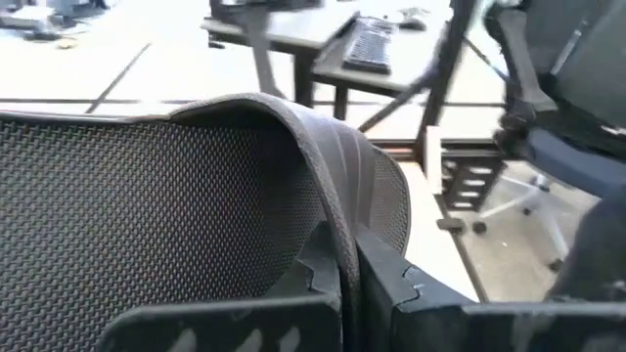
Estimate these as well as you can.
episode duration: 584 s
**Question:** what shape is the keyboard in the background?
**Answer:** a long rectangle

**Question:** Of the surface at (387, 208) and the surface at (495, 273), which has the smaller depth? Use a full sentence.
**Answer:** In the depth comparison of the surface at (387, 208) and the surface at (495, 273), the closer one is the surface at (387, 208).

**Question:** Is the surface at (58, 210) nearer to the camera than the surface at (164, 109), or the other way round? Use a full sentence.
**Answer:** Between the surface at (164, 109) and the surface at (58, 210), the one closer to the camera is the surface at (58, 210).

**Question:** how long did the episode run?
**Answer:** The episode ran for 584 seconds.

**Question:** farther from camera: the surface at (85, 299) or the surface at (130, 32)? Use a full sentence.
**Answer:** Comparing the surface at (130, 32) and the surface at (85, 299), the more distant object is the surface at (130, 32).

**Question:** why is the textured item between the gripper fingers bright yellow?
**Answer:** It isn't yellow, it's dark grey.

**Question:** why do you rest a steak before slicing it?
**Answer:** Resting helps the meat keep its juices when you cut it.

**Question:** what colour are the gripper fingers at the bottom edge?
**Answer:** black

